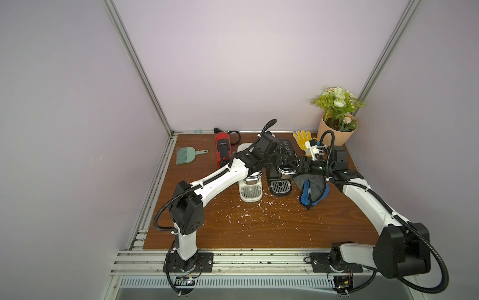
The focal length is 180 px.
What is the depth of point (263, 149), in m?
0.63
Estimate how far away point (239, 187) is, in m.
0.95
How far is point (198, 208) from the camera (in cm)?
44.7
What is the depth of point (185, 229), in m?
0.47
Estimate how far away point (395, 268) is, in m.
0.41
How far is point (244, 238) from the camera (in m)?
0.81
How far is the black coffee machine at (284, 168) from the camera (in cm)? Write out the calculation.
Edges: (276, 196), (292, 141)
Actual size ≈ 29.5 cm
Apparent size = √((292 − 276)² + (196 − 141)²) = 57 px
Distance from the camera = focal length × actual size ÷ apparent size = 180 × 29.5 ÷ 57 = 93.2 cm
